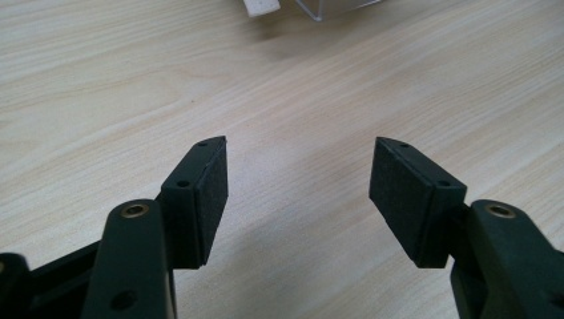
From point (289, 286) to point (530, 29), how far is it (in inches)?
9.67

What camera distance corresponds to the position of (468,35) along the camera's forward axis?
0.666ft

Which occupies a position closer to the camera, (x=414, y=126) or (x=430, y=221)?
(x=430, y=221)

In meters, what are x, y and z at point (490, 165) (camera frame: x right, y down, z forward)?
(0.110, 0.003, 0.149)

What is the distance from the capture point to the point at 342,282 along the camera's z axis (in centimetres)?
11.7

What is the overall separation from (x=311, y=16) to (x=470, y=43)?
0.367ft

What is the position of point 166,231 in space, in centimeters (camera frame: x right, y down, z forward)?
(-2.8, 1.8, 7.0)

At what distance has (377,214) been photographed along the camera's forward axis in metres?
0.133

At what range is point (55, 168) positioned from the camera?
140mm

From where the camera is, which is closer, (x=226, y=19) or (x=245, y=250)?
(x=245, y=250)

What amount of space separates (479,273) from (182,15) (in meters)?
0.220

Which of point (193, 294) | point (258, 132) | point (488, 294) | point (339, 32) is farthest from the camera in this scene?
point (339, 32)

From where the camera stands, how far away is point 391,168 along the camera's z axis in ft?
0.306

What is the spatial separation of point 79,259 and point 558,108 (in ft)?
0.799

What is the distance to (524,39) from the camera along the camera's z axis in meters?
0.202

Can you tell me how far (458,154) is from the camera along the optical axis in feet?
0.499

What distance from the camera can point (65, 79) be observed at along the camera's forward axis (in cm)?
17.0
